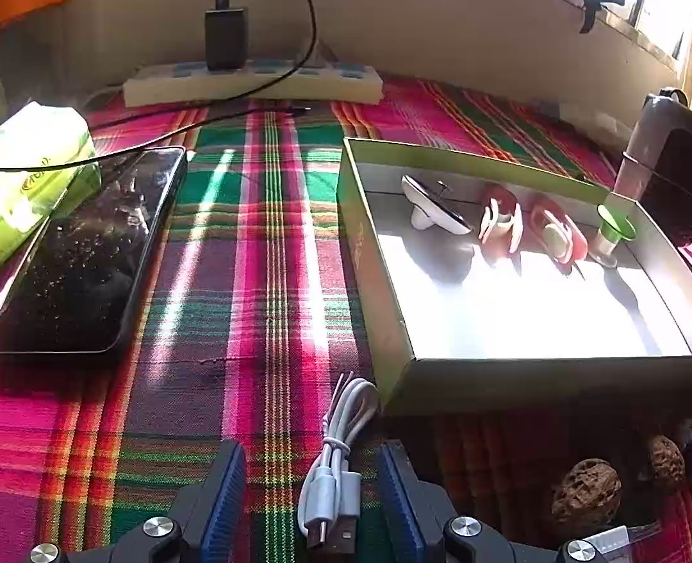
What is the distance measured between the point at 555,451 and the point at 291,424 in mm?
108

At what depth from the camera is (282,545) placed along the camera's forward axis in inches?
3.93

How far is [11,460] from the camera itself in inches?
3.80

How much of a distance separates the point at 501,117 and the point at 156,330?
0.462 m

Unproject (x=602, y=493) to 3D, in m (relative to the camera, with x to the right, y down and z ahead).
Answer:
(0.088, 0.064, 0.097)

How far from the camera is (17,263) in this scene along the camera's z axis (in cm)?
16.3

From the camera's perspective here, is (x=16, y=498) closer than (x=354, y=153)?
Yes

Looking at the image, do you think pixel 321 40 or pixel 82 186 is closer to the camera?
pixel 82 186

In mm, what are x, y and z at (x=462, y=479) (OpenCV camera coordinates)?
(43, 68, 123)

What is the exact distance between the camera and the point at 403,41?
1.483ft

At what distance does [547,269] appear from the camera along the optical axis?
0.216 m

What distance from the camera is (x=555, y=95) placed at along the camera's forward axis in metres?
0.508

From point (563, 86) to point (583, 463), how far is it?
59.6 centimetres

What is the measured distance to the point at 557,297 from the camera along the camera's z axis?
201 millimetres

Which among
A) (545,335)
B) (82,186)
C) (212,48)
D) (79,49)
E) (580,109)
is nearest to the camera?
(545,335)

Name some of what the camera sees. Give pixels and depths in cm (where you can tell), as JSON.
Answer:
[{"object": "power strip", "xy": [252, 82], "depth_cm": 34.1}, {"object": "coiled white USB cable", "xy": [334, 473]}, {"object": "black phone", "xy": [89, 261], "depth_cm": 15.7}]

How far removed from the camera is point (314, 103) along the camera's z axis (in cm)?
34.9

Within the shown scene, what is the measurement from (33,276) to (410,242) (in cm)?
19.2
